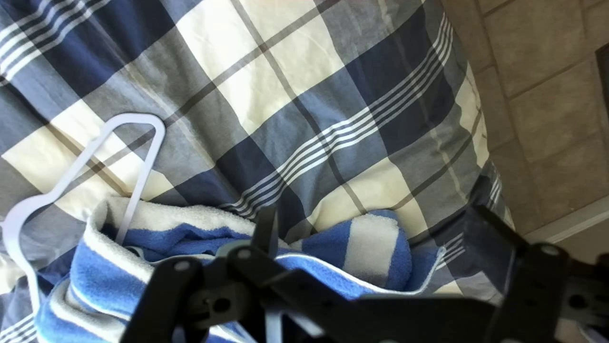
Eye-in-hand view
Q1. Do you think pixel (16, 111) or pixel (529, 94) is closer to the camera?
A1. pixel (16, 111)

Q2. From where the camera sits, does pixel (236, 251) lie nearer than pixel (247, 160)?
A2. yes

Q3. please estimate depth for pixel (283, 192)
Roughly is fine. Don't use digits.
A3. fifty centimetres

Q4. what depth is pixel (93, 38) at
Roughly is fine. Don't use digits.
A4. forty centimetres

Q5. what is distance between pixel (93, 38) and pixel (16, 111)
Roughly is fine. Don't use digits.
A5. fourteen centimetres

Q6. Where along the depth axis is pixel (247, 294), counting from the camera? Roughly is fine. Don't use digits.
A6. eleven centimetres

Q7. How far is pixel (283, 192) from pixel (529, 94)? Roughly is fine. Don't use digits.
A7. one hundred six centimetres

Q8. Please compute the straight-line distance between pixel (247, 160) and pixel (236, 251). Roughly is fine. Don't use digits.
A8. thirty-seven centimetres

